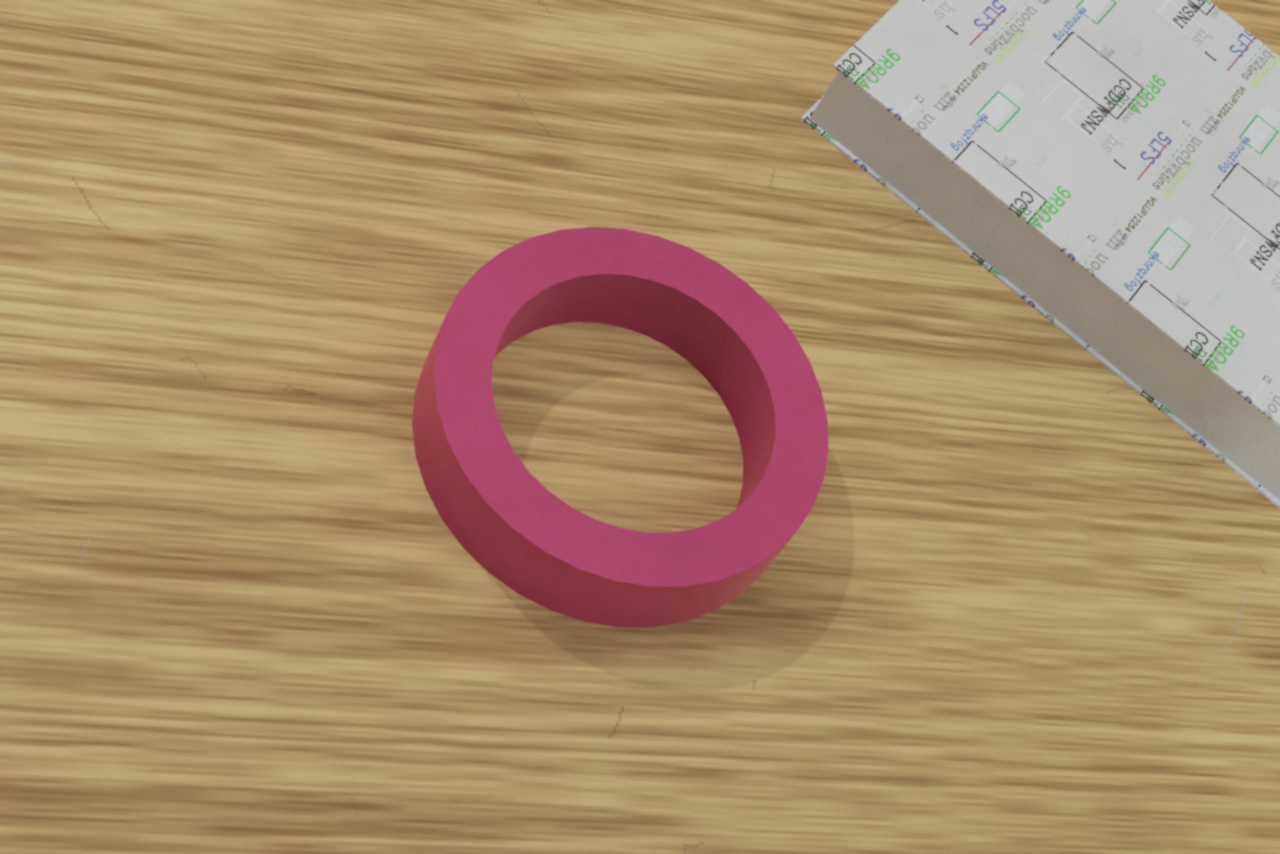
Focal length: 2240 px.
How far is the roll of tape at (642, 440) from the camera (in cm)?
56.8
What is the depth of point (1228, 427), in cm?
64.7
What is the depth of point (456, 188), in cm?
61.6
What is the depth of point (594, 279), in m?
0.588
